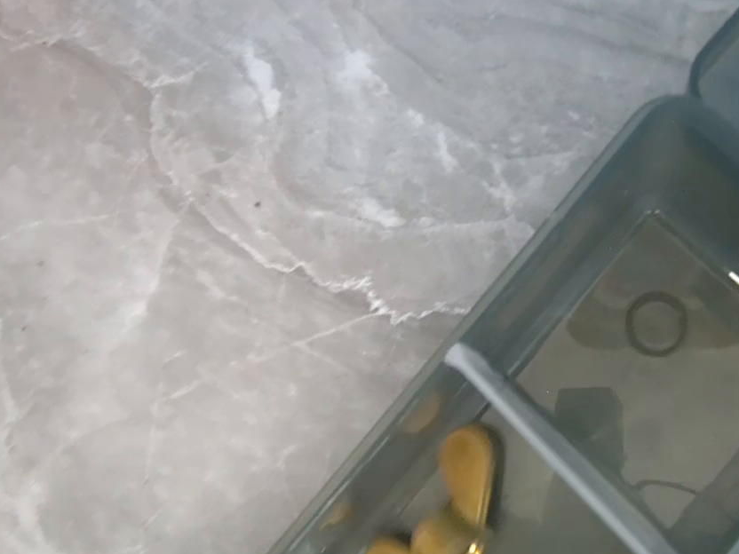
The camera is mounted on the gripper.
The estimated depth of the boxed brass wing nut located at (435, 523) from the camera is 5.6 in.
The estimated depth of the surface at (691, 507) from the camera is 5.3 in.
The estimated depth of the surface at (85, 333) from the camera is 8.2 in.
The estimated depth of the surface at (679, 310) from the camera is 5.7 in.
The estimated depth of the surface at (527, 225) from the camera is 6.5 in.
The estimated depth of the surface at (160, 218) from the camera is 8.2 in.
